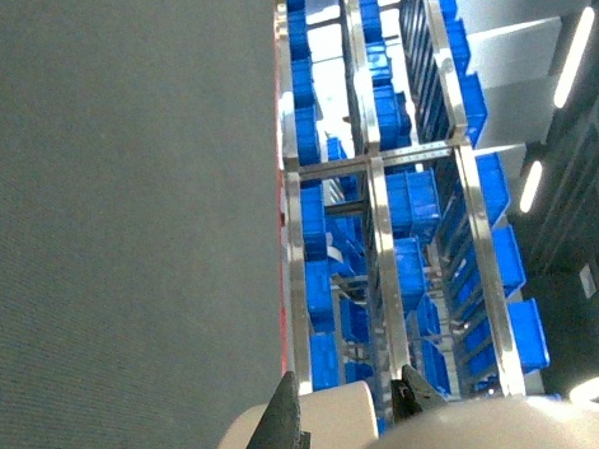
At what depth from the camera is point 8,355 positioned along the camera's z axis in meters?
0.24

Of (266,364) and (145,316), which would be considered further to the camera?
(266,364)

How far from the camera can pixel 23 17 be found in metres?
0.30

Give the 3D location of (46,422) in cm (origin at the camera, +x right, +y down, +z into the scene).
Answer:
(-13.4, 10.5, 26.0)

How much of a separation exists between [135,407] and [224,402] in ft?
0.63

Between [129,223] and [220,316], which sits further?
[220,316]

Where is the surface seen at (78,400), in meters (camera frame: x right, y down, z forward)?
(-0.128, 0.102, 0.287)

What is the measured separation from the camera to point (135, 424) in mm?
341

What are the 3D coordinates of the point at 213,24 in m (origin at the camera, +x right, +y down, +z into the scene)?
(-0.117, -0.271, 0.710)

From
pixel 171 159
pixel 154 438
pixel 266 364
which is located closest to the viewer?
pixel 154 438

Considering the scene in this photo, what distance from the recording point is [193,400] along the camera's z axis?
447 mm

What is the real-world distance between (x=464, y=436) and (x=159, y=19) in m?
0.53

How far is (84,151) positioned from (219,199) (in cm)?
28.7

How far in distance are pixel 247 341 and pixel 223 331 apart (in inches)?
3.60

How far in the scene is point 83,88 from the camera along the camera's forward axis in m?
0.35

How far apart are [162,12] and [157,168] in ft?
0.60

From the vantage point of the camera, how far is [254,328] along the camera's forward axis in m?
0.69

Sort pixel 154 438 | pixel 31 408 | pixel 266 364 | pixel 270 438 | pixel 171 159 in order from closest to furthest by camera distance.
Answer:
1. pixel 270 438
2. pixel 31 408
3. pixel 154 438
4. pixel 171 159
5. pixel 266 364

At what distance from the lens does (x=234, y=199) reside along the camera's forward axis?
684mm

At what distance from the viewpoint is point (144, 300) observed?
38.4 cm

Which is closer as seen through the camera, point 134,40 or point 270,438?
point 270,438

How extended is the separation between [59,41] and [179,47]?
247mm

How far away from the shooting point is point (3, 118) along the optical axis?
0.875 feet
